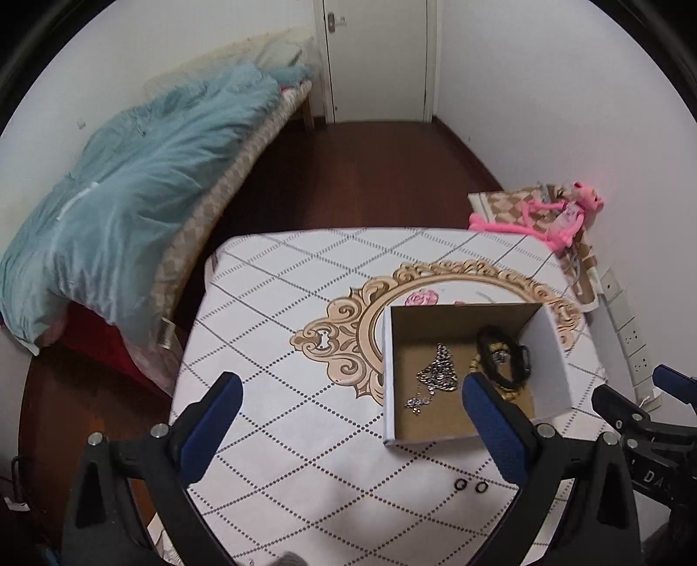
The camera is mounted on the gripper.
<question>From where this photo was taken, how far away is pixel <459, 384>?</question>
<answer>26.0 centimetres</answer>
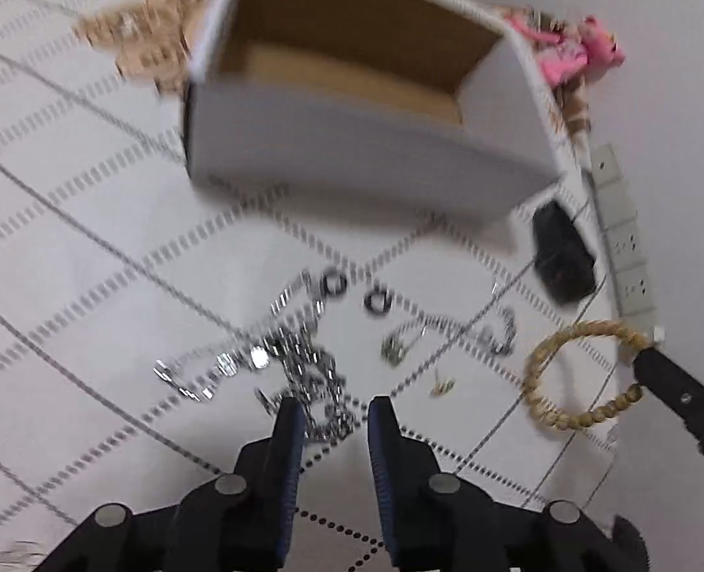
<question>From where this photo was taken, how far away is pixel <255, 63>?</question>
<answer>19.9 centimetres</answer>
